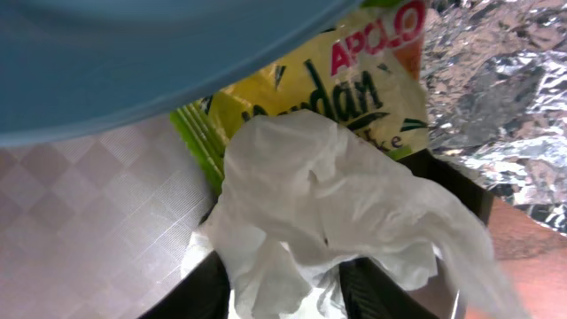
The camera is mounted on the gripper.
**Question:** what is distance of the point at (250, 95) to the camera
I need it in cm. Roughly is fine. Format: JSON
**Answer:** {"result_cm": 8}

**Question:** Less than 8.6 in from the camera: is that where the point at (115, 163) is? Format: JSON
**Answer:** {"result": true}

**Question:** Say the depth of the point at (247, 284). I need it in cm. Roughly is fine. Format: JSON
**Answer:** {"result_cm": 7}

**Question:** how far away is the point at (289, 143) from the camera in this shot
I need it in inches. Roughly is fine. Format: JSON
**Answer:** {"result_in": 3}

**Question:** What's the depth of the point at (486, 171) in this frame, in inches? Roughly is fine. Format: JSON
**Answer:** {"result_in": 3}

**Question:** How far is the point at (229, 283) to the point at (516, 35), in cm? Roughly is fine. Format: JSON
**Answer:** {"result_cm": 9}

